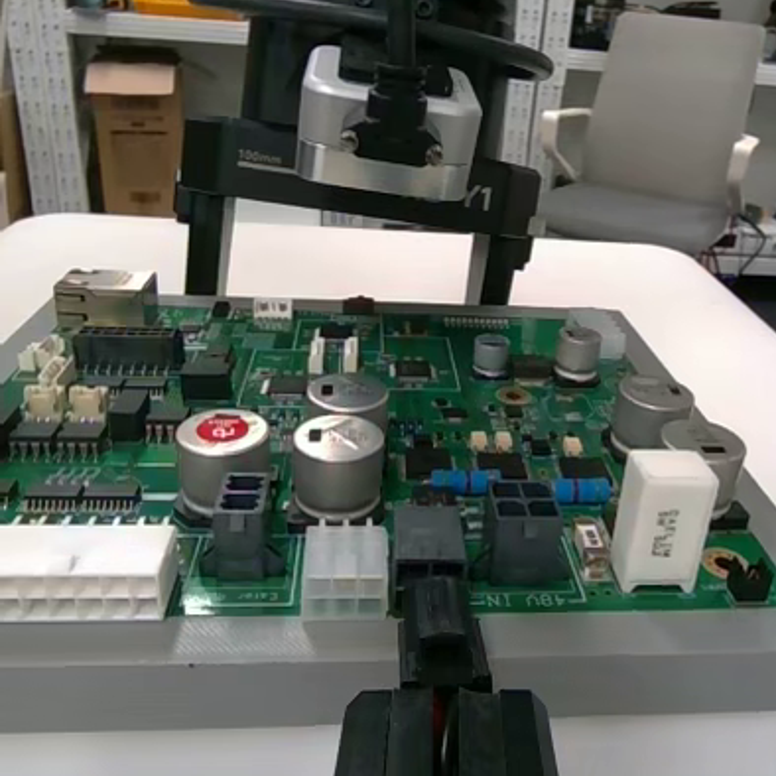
Input: What's your best estimate of how long the white block is? Use a full sentence.
Output: The real-world length of the white block comes to approximately 2.5 centimetres.
Input: How far away from the viewer does the black connector sit? Use a full sentence.
Output: Along the camera's viewing axis, the black connector is 12.9 centimetres out.
Input: How wide is the white block from the gripper's point of view? Use a full sentence.
Output: From the image, the width of the white block is estimated at 1.6 centimetres.
Input: Who's farther from the camera here, the white block or the small black plug? Use a full sentence.
Output: Between the white block and the small black plug, the more distant from the lens is the white block.
